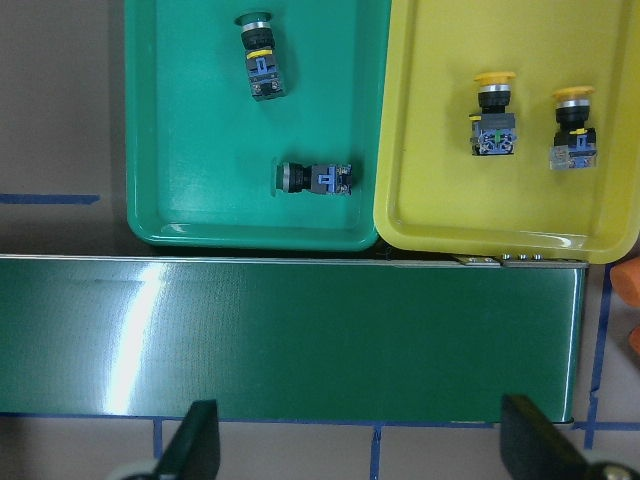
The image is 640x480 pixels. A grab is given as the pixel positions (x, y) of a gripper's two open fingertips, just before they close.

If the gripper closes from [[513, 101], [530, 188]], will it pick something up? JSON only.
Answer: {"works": false, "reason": "slips"}

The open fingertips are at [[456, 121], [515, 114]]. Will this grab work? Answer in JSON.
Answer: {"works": true}

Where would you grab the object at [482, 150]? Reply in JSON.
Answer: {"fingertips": [[479, 161], [498, 70]]}

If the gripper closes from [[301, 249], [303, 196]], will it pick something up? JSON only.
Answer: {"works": false, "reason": "finger_hits_object"}

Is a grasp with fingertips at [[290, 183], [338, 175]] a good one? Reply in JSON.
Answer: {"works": false, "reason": "too_narrow"}

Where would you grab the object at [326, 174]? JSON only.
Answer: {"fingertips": [[313, 203], [315, 154]]}

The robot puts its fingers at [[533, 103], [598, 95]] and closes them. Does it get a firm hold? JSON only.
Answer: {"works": true}

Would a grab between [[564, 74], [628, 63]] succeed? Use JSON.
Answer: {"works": false, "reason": "misses"}

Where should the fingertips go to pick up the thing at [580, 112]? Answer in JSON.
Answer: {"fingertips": [[555, 85], [558, 175]]}

